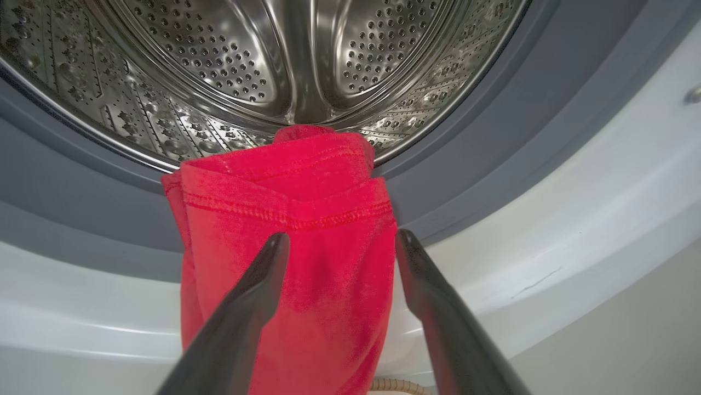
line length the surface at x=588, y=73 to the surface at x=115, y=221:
224 mm.
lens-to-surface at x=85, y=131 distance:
161 mm.
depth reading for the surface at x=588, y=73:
89 mm.
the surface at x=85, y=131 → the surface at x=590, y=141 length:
273 mm.
